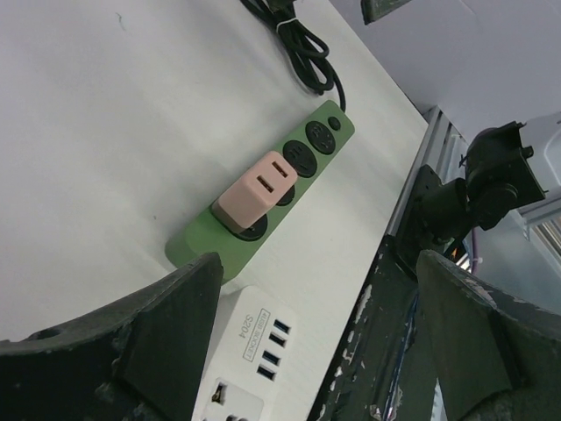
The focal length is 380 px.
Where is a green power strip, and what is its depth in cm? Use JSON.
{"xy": [319, 138], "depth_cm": 36.0}
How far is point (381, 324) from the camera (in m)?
0.355
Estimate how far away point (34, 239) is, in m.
0.203
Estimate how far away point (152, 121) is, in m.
0.282
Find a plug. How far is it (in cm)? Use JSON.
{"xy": [254, 193], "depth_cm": 22.0}
